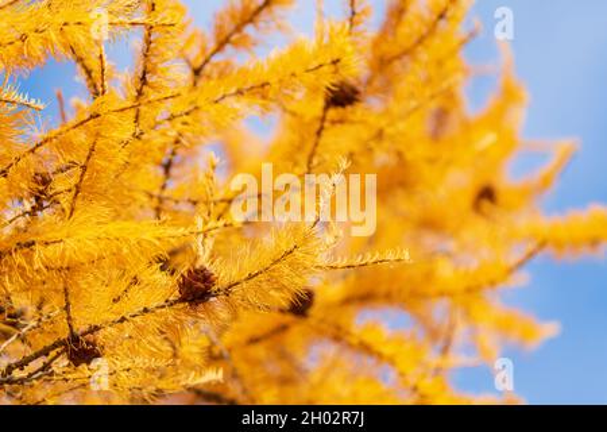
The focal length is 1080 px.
<question>Checking: how far is the small cone on branch at (196, 285) from my camera right now? In inches, please. Roughly is fine.</question>
<answer>Roughly 27 in.</answer>
